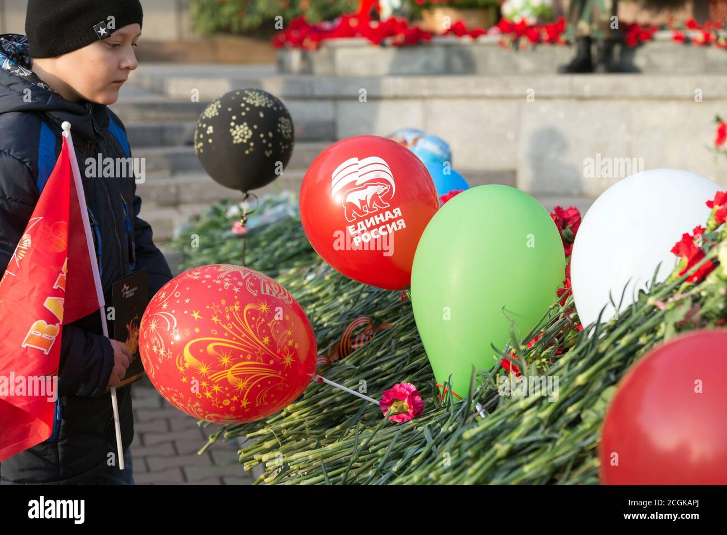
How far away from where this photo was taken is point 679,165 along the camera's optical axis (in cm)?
602

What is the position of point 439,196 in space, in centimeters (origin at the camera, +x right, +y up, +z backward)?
(33, 31, -344)

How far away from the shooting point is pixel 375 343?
3.15 meters

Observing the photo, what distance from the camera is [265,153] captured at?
3.56 meters

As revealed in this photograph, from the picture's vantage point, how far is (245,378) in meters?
2.20

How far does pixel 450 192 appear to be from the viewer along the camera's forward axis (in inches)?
127

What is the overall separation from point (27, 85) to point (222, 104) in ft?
4.88

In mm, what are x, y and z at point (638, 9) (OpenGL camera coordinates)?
(3252, 3041, -9461)

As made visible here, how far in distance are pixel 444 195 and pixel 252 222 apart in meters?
2.43

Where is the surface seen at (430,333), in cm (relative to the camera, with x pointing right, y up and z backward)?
(21, -21, -252)

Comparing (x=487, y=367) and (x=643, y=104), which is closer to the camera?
(x=487, y=367)

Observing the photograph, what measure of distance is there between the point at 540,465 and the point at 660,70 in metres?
6.47

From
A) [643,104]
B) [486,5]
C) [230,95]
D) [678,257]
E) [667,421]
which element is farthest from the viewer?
[486,5]

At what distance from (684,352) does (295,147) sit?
593 centimetres

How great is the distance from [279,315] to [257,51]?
1340 centimetres

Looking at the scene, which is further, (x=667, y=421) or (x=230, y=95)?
(x=230, y=95)

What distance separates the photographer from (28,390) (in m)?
2.06

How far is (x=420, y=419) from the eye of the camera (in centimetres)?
246

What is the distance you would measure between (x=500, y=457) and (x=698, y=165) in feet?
15.9

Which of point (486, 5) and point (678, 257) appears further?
point (486, 5)

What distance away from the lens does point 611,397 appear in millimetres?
1771

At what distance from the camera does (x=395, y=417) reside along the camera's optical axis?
99.8 inches

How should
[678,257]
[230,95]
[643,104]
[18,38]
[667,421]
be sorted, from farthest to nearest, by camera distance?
[643,104] > [230,95] > [18,38] > [678,257] > [667,421]
